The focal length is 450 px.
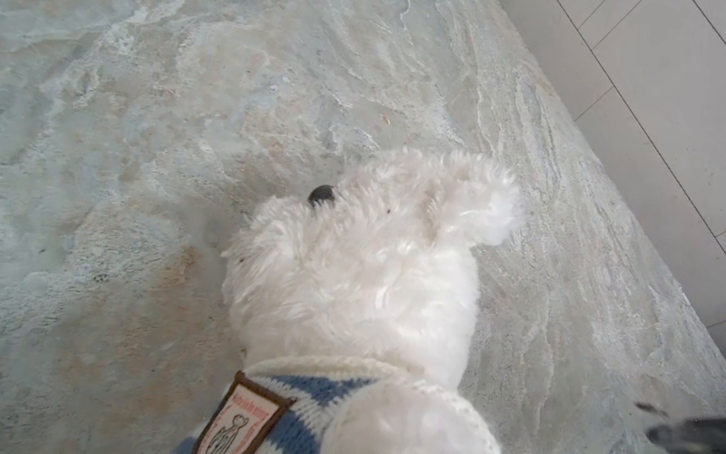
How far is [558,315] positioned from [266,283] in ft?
1.075

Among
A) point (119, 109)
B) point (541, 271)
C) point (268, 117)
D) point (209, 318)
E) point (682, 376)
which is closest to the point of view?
point (209, 318)

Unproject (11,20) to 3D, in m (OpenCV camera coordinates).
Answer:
(-0.210, -0.115, 0.301)

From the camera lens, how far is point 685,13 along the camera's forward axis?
0.553m

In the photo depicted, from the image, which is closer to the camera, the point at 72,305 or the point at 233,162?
the point at 72,305

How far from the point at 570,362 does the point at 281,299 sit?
0.318m

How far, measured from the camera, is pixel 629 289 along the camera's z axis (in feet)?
1.592

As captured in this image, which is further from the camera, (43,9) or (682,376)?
(682,376)

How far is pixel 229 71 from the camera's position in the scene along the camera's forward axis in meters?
0.363

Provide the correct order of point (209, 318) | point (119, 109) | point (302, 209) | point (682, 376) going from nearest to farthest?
1. point (302, 209)
2. point (209, 318)
3. point (119, 109)
4. point (682, 376)

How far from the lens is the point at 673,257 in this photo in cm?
59.7

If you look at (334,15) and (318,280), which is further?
(334,15)

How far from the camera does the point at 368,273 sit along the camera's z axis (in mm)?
168

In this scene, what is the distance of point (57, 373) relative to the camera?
0.220 metres

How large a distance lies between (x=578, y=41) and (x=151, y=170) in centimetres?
62.3

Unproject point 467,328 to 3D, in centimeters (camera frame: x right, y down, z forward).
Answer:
(4.2, 3.9, 17.4)

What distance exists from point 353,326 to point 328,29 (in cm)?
35.7

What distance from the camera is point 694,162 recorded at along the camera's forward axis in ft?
1.852

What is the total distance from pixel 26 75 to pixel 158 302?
0.151 m

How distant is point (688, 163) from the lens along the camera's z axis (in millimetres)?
570

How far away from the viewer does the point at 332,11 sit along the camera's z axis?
0.465 m

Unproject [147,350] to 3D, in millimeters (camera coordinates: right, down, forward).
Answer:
(-111, 61, 241)

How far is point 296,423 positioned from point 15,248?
0.633 ft
